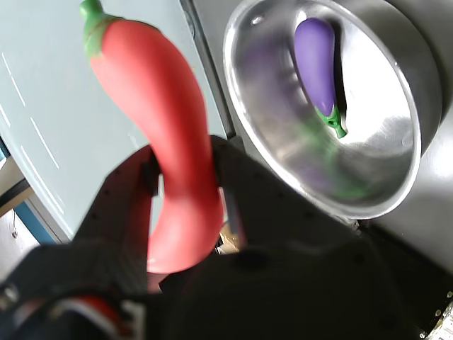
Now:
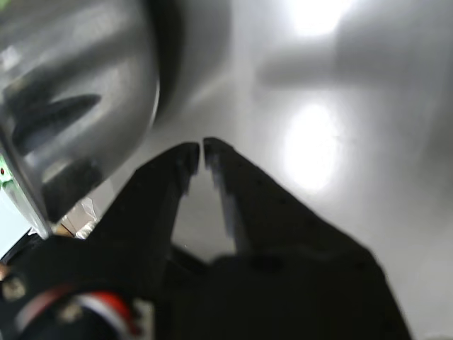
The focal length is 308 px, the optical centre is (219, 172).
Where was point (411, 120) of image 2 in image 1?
out of view
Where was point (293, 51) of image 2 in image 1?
out of view
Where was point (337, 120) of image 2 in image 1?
out of view
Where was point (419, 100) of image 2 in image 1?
out of view
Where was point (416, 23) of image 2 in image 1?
out of view
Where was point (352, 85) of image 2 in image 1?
out of view
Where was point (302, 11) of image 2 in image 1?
out of view
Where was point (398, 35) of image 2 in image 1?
out of view
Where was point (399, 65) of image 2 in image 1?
out of view
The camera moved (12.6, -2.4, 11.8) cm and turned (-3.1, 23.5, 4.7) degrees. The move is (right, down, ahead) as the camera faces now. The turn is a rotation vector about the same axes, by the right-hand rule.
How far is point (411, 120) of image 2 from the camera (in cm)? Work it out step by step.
In image 1: out of view, so can't triangulate
Depth ≈ 10.1 cm
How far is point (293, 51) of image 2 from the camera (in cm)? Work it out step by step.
In image 1: out of view, so can't triangulate
Depth ≈ 11.5 cm
